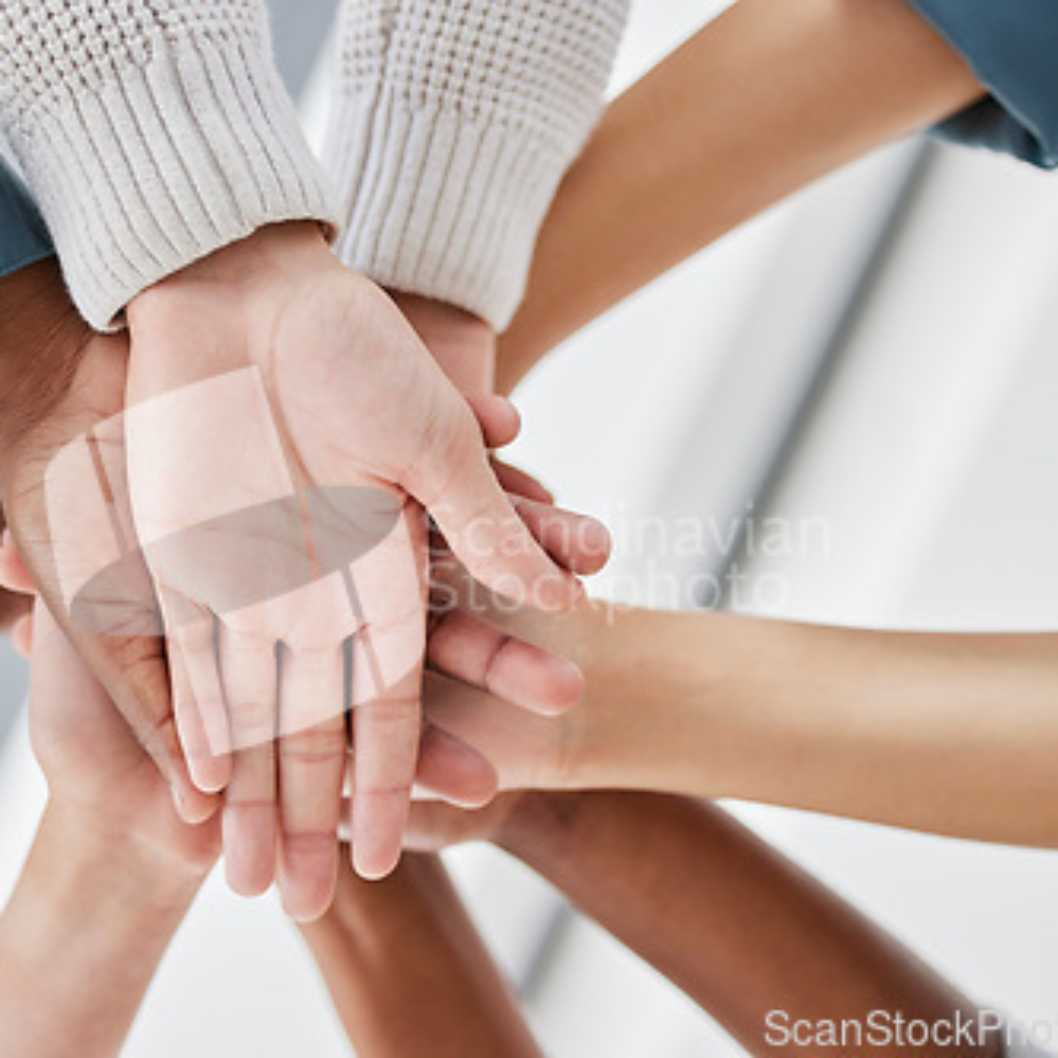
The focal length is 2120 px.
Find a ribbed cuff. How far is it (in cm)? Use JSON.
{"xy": [166, 166], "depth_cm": 56.6}
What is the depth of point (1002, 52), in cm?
66.8
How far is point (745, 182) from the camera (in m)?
0.721
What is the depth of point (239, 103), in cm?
58.2
